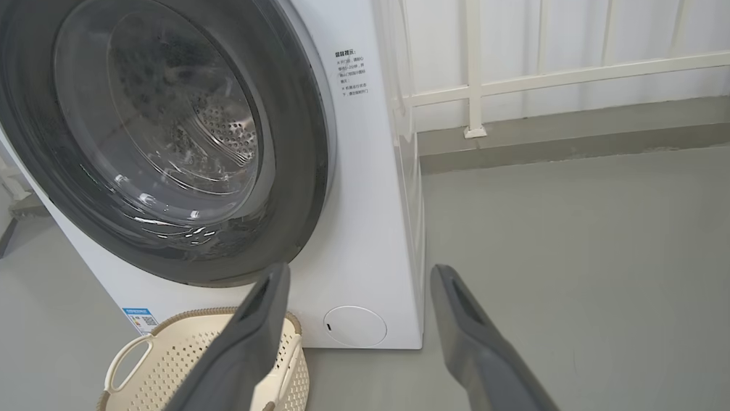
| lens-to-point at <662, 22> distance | 104.0 cm |
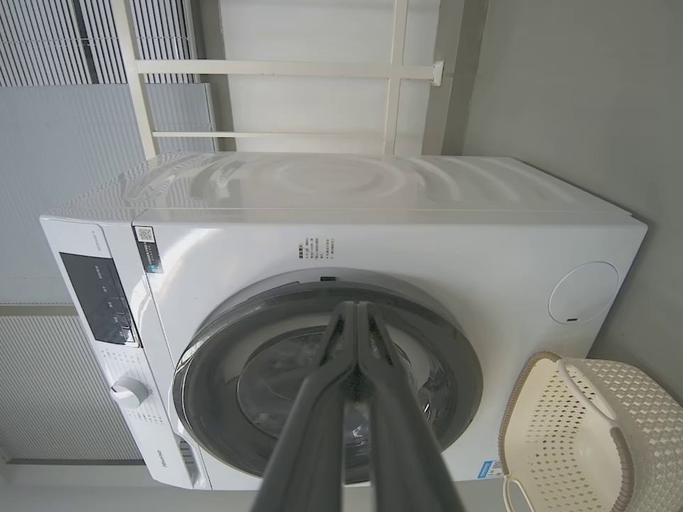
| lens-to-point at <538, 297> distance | 43.5 cm |
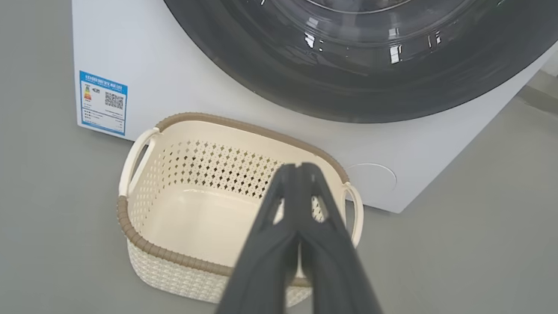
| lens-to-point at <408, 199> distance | 66.7 cm |
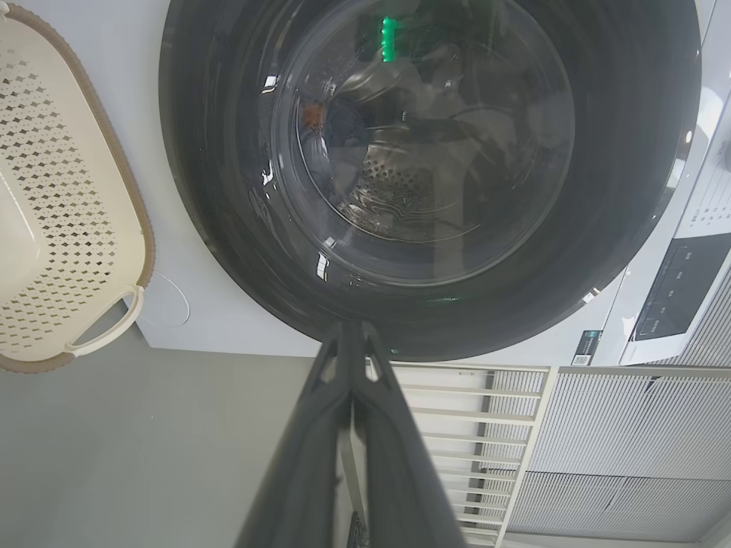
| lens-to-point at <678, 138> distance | 28.9 cm |
